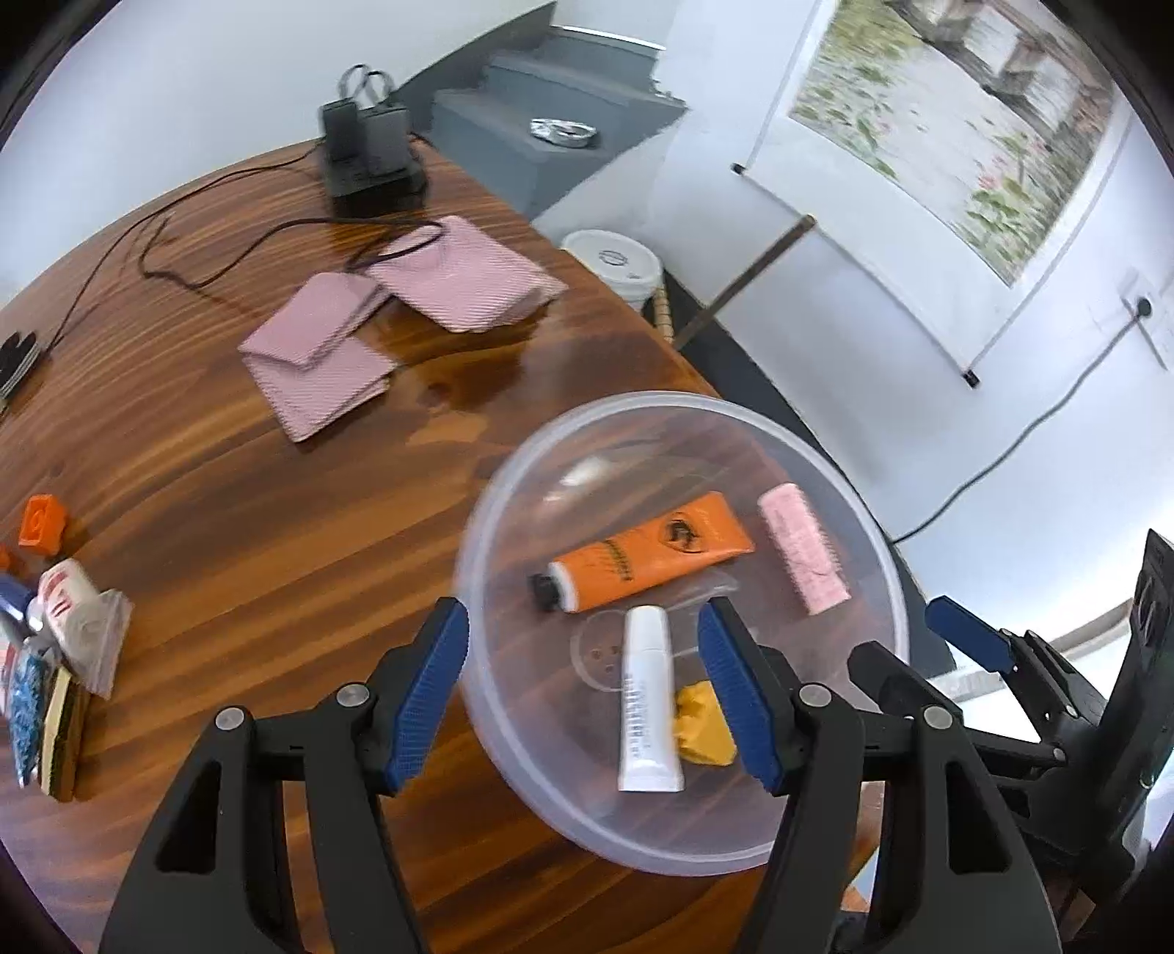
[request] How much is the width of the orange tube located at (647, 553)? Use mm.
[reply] ~27 mm
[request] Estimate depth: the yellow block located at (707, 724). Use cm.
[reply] ~14.7 cm
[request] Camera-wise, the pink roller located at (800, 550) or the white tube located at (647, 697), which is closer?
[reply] The white tube
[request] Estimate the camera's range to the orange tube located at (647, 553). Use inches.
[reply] ~7.5 in
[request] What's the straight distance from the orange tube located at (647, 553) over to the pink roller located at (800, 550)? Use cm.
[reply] ~8.7 cm
